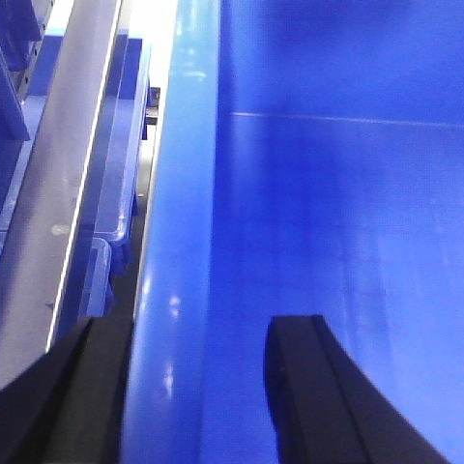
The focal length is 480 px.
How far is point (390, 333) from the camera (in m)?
0.268
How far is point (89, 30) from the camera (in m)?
0.375
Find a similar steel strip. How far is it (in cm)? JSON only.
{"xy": [73, 193], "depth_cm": 29.2}
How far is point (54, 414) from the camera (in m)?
0.082
